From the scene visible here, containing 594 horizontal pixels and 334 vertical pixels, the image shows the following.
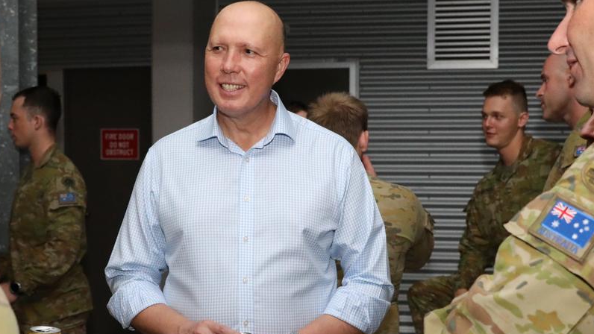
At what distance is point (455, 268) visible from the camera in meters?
6.10

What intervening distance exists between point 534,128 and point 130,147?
342 cm

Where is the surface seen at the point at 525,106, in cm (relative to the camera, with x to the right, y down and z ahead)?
(140, -37, 478)

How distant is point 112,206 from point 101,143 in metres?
0.57

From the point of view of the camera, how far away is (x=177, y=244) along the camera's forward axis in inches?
92.5

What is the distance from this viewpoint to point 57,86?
22.3 ft

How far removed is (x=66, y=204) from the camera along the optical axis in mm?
4070

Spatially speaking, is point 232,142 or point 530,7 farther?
point 530,7

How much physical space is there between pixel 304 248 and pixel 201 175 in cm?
39

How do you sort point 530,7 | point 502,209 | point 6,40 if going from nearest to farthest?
point 6,40
point 502,209
point 530,7

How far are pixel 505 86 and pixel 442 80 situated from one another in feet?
4.50

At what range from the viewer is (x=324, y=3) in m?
6.22

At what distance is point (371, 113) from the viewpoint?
6230 mm

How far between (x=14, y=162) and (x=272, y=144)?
157 cm

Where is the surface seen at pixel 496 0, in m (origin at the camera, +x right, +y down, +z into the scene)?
(1.53, -1.28, 6.02)

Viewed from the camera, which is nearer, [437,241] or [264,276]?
[264,276]

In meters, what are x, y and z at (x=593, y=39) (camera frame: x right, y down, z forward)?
(0.53, -0.23, 1.42)

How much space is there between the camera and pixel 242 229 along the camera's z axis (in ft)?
7.56

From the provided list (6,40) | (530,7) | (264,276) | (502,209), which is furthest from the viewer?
(530,7)

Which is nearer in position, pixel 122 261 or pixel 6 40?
pixel 122 261

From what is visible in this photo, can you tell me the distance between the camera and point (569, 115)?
3.76 meters

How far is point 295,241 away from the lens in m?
2.29

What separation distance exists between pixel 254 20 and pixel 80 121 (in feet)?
15.9
